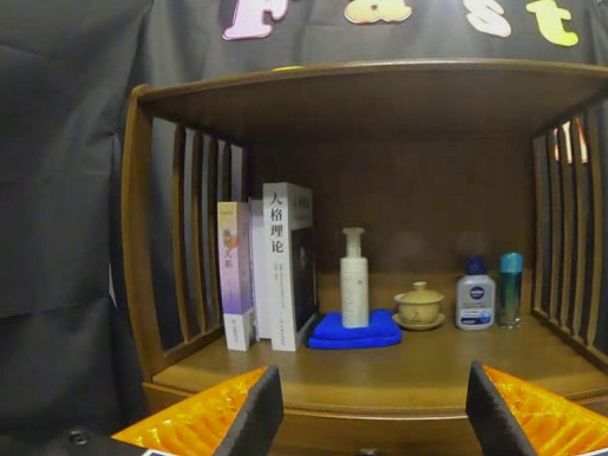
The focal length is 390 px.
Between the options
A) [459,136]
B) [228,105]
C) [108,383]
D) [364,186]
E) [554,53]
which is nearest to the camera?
[228,105]

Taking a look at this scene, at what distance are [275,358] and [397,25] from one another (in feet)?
3.639

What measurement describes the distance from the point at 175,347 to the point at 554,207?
1.993 ft

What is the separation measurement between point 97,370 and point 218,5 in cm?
133.3

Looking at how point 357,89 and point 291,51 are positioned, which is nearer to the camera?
point 357,89

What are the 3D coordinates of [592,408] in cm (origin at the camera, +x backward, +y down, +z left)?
(-26.9, 21.8, -27.8)

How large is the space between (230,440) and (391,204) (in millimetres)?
627

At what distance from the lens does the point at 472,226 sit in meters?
0.644

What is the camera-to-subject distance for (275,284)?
1.724ft

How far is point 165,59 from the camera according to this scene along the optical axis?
3.635 feet

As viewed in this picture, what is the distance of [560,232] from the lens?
0.492m

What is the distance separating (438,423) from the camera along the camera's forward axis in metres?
0.312

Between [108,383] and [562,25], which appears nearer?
[108,383]

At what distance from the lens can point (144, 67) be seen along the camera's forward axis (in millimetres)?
1105

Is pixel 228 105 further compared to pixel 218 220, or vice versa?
pixel 218 220

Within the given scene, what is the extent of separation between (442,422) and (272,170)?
1.907ft

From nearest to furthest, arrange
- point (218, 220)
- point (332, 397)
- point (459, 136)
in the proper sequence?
1. point (332, 397)
2. point (218, 220)
3. point (459, 136)

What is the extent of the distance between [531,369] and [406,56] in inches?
39.89

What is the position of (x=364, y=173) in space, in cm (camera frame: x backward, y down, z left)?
(-69.7, -11.6, -10.8)

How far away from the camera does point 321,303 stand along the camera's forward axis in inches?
27.49

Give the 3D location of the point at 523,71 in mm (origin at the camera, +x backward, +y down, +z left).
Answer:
(-307, -180, -209)

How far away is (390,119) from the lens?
20.85 inches

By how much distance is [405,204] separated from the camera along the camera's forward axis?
2.220 ft
